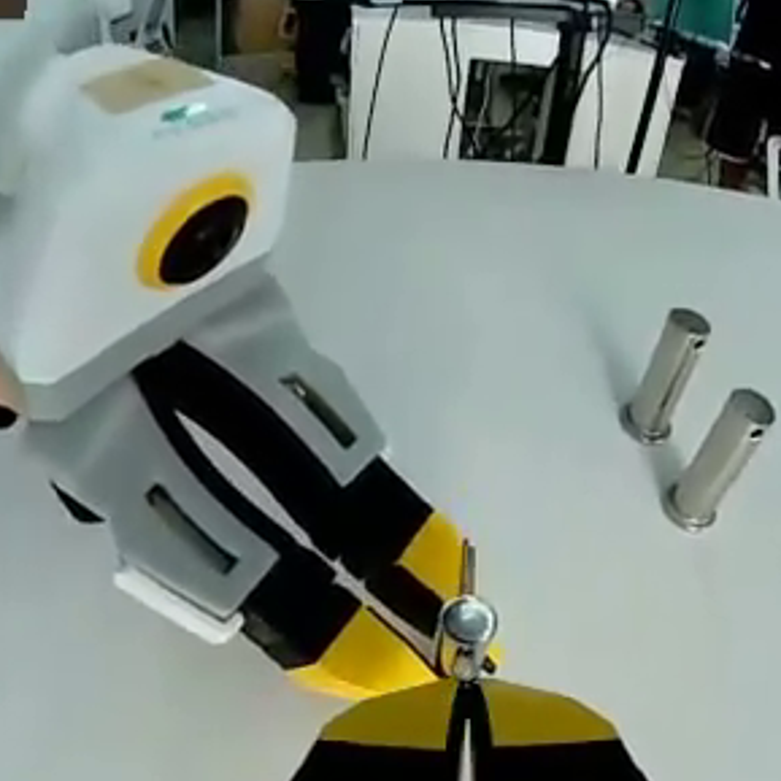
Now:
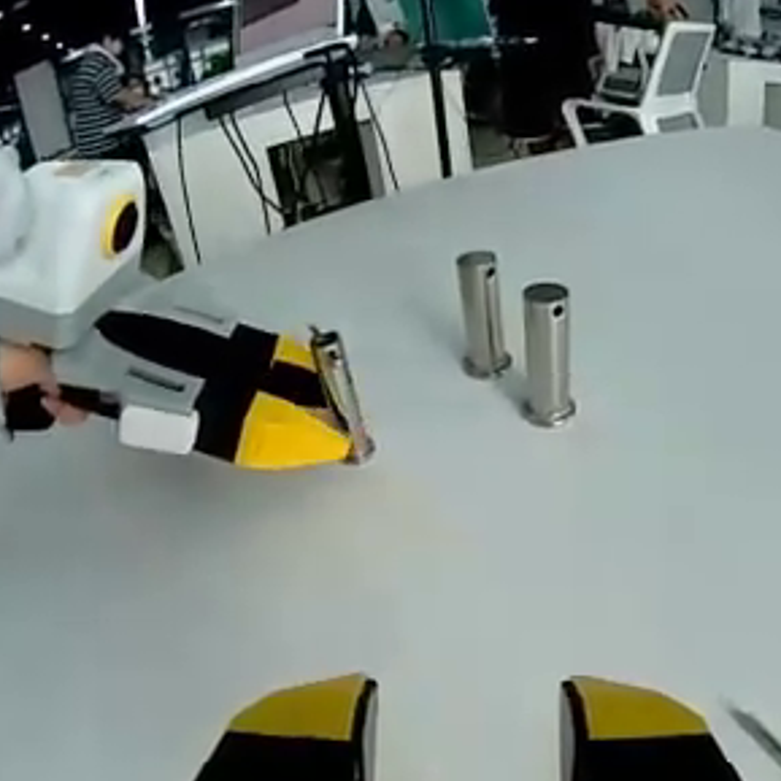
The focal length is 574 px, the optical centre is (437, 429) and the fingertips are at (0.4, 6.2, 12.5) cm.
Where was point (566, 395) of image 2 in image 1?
[713, 505]
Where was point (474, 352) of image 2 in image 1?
[637, 405]
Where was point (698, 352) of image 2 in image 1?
out of view
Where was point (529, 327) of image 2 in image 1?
[718, 427]
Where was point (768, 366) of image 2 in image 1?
out of view
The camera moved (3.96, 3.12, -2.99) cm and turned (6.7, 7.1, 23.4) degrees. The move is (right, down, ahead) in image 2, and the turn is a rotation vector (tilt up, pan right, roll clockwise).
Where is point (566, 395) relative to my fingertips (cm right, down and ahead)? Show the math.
In image 1: (713, 505)
Lens distortion: too large to triangulate
Depth by eye ~ 25.9 cm
Right of the camera = (x - centre x) * depth / focal length = (566 - 437) * 25.9 / 574 = 5.8 cm
Down from the camera = (y - centre y) * depth / focal length = (395 - 429) * 25.9 / 574 = -1.5 cm
From the fingertips = (right, down, depth) - fingertips = (5.8, -1.5, 25.9) - (0.4, 6.2, 12.5) = (5.4, -7.7, 13.4) cm
If I closed now, would that point be between the fingertips? no
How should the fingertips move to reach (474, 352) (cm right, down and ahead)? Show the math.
In image 1: (637, 405)
Lens distortion: too large to triangulate
Depth by eye ~ 29.6 cm
Right of the camera = (x - centre x) * depth / focal length = (474 - 437) * 29.6 / 574 = 1.9 cm
Down from the camera = (y - centre y) * depth / focal length = (352 - 429) * 29.6 / 574 = -4.0 cm
From the fingertips = (right, down, depth) - fingertips = (1.9, -4.0, 29.6) - (0.4, 6.2, 12.5) = (1.5, -10.2, 17.1) cm
If I closed now, would that point be between the fingertips? no
